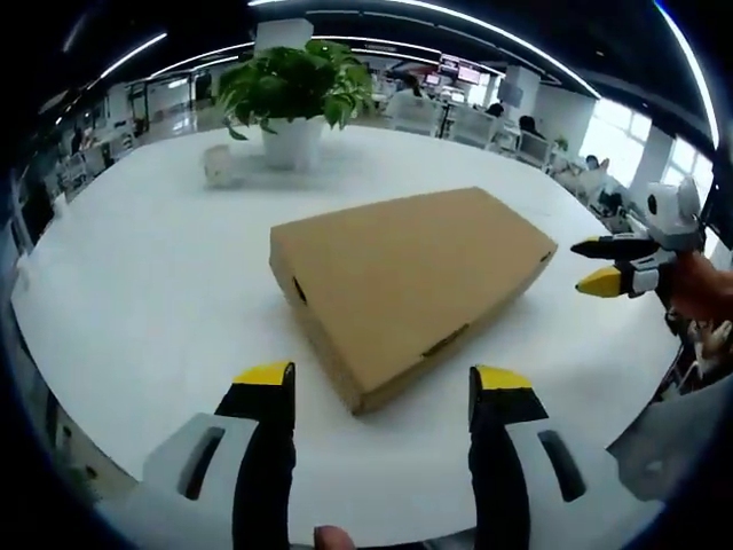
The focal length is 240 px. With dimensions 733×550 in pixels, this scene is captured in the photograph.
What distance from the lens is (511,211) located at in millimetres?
291

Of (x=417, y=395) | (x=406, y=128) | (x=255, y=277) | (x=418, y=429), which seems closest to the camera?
(x=418, y=429)

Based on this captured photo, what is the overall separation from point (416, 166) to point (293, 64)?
0.409 meters

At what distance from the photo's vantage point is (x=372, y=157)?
0.620 meters

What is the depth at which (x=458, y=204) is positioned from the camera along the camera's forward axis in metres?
0.273

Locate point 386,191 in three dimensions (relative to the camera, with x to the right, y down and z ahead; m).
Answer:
(0.019, -0.146, 0.467)

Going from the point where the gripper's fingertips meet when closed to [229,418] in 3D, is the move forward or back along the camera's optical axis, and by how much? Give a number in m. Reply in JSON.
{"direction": "back", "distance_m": 0.067}

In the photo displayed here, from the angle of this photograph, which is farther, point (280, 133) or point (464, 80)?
point (464, 80)

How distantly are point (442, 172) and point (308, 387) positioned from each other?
609 millimetres

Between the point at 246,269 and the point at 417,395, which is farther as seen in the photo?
the point at 246,269

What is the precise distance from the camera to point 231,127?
1.435 feet

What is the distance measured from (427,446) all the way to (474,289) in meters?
0.138

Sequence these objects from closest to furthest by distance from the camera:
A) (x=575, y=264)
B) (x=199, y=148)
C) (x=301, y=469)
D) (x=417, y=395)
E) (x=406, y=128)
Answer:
(x=301, y=469) → (x=417, y=395) → (x=575, y=264) → (x=199, y=148) → (x=406, y=128)

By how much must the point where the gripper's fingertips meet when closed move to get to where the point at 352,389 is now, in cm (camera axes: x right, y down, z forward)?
(-1.1, 1.9, 0.1)

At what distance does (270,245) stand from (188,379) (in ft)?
0.517

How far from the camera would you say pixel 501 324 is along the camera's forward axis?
0.866 feet

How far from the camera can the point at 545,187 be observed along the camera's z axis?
790mm

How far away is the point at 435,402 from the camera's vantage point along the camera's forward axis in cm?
19.0

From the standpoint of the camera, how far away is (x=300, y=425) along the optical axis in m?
0.160

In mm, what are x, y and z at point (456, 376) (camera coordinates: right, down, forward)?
(78, 108, 212)

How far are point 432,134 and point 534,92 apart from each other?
488.2cm

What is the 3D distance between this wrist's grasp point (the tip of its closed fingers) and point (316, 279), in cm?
6.8

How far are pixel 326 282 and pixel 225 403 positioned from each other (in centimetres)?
10.5

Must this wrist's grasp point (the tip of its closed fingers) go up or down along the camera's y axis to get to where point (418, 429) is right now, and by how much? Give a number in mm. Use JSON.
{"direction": "down", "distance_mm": 88}

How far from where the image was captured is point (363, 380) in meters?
0.117

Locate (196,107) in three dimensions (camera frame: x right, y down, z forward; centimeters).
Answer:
(-387.6, -340.7, 325.7)

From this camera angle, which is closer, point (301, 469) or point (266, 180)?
point (301, 469)
